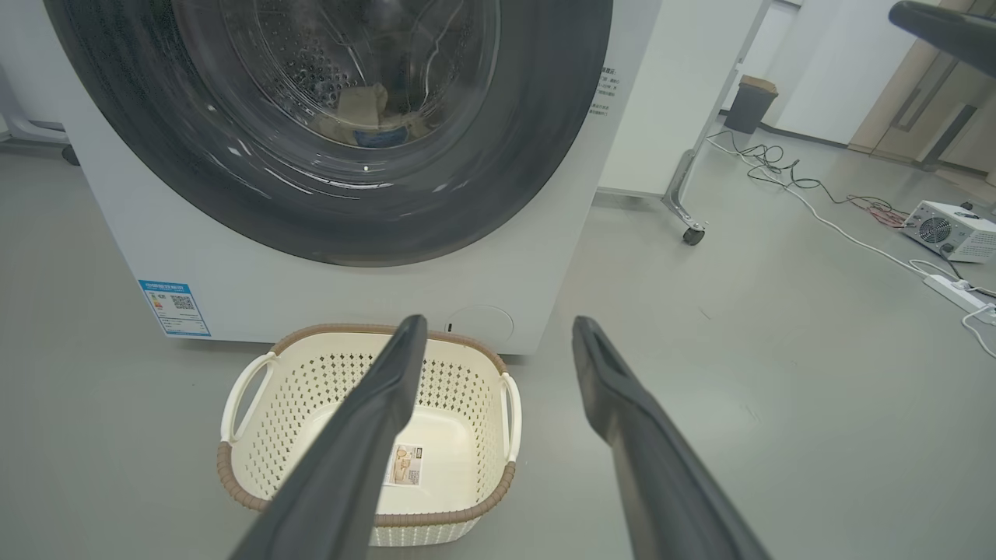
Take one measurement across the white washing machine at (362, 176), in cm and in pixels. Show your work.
True span ≈ 57.7 cm
Endpoints: (86, 176), (598, 176)
Span in pixels = 598 − 86 = 512 px
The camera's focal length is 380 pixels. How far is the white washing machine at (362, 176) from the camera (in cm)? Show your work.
Depth = focal length × true span ÷ span in pixels = 380 × 57.7 ÷ 512 = 42.8 cm
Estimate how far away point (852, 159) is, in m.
2.872
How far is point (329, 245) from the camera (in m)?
0.441
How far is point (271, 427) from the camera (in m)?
0.430
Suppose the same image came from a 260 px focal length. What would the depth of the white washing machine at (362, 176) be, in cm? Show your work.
Depth = focal length × true span ÷ span in pixels = 260 × 57.7 ÷ 512 = 29.3 cm
